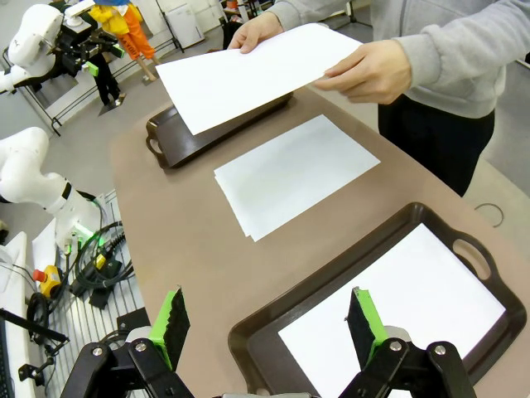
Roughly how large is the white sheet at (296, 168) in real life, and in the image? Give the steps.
Physical size ≈ 29.6 cm
Edges: (232, 207), (349, 137)
Apparent size = √((349 − 232)² + (207 − 137)²) = 136 px
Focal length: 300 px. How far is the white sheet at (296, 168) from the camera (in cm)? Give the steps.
Depth = focal length × physical size ÷ apparent size = 300 × 29.6 ÷ 136 = 65.3 cm
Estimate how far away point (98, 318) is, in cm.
69.3
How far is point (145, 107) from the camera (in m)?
2.944
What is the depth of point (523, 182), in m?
1.297
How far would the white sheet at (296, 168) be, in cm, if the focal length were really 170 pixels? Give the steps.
Depth = focal length × physical size ÷ apparent size = 170 × 29.6 ÷ 136 = 37.0 cm
